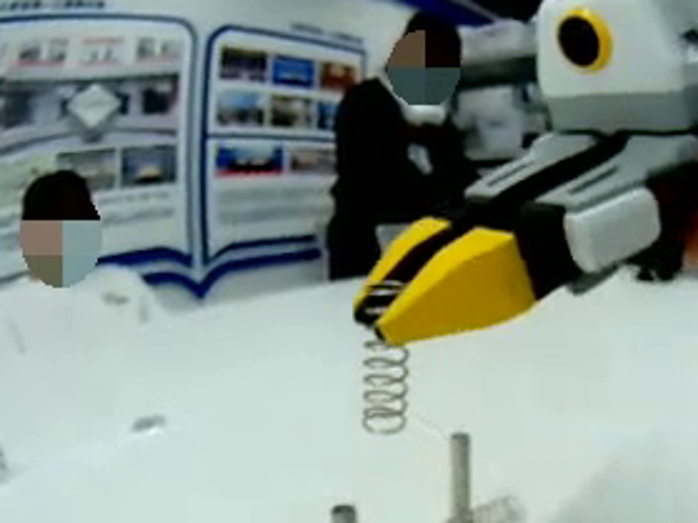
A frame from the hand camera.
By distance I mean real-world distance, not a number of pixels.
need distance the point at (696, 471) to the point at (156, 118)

228.8 cm

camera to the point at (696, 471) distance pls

29.7 cm

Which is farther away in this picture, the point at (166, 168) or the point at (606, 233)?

The point at (166, 168)

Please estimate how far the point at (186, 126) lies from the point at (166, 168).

20.6 cm

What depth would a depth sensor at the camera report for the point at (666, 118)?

16.7 cm

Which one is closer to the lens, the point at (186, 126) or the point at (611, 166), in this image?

The point at (611, 166)

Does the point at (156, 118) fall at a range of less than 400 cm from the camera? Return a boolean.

True

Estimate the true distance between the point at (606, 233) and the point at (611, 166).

3.3 cm

